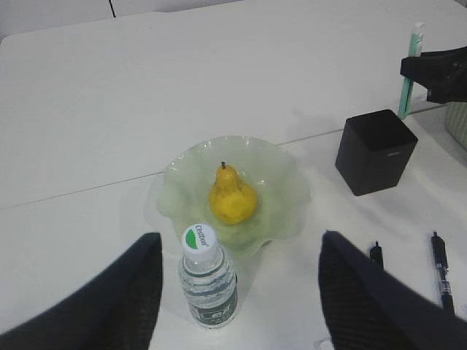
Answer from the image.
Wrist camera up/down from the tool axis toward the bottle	Down.
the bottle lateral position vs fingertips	3cm to the left.
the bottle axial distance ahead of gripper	18cm.
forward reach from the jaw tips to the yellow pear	35cm.
